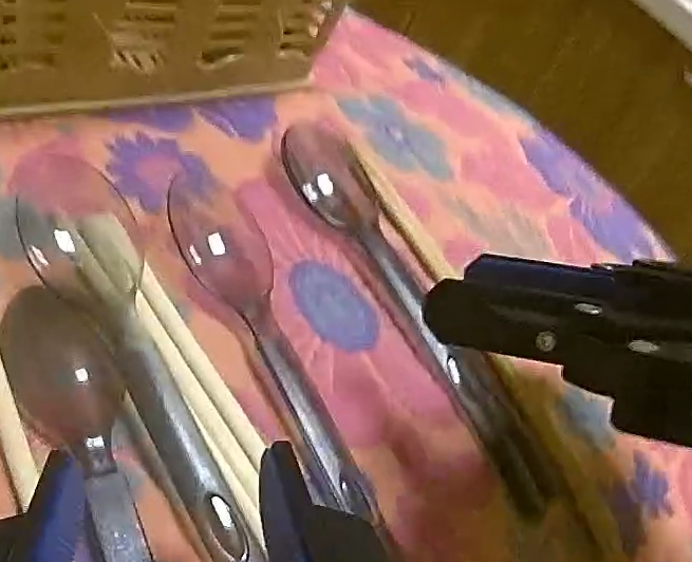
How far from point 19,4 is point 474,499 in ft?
0.715

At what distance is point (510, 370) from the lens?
0.244 meters

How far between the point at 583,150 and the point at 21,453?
3.516ft

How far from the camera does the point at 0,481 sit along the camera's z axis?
0.428ft

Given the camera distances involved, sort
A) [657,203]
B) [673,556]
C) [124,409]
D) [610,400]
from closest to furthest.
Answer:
1. [124,409]
2. [673,556]
3. [610,400]
4. [657,203]

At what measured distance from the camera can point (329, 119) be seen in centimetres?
30.4

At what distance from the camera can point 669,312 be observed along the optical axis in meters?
0.196

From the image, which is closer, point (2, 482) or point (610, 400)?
point (2, 482)

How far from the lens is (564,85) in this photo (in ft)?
3.405

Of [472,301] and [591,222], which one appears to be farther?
[591,222]

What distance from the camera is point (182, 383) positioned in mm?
170

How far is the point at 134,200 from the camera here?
0.691ft

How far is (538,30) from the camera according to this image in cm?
92.0

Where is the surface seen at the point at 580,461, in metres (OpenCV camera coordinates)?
(0.093, 0.066, 0.233)

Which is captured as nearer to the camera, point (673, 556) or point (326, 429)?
point (326, 429)

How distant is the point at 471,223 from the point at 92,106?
176 millimetres

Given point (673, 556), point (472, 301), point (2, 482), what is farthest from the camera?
point (673, 556)

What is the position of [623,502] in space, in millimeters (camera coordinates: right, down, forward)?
(115, 83, 231)

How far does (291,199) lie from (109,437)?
0.128 meters

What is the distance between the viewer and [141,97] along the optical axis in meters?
0.245

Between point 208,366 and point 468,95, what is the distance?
297mm

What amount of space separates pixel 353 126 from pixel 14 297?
192 millimetres

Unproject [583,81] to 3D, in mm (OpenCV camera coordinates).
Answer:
(415, -328, 1012)
